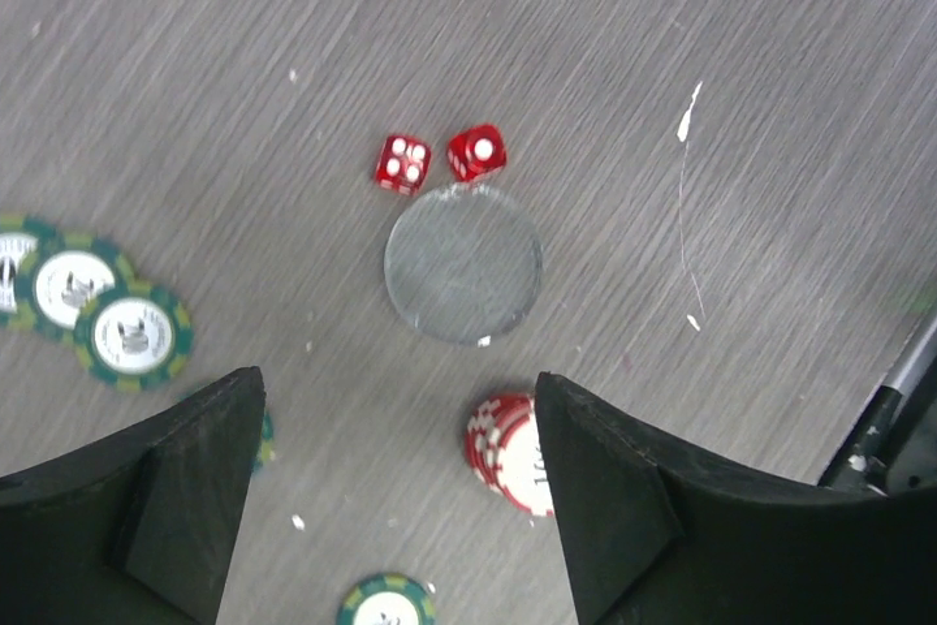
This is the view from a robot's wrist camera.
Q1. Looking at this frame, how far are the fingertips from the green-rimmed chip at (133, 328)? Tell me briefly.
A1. Approximately 11.2 centimetres.

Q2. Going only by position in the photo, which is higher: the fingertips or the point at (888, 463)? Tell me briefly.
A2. In the photo, the fingertips appear higher than the point at (888, 463).

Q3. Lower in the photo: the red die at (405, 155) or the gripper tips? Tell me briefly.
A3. In the photo, the gripper tips appear lower than the red die at (405, 155).

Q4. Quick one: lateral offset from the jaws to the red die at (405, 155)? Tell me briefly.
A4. 0.3 centimetres right or so.

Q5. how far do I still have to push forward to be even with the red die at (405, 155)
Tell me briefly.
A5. About 9.4 centimetres.

